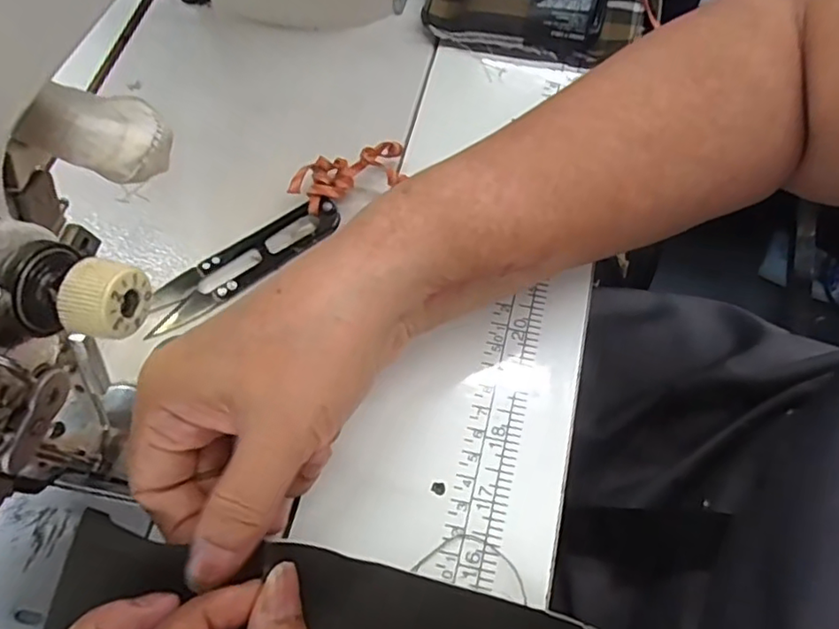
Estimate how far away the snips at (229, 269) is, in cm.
29.2
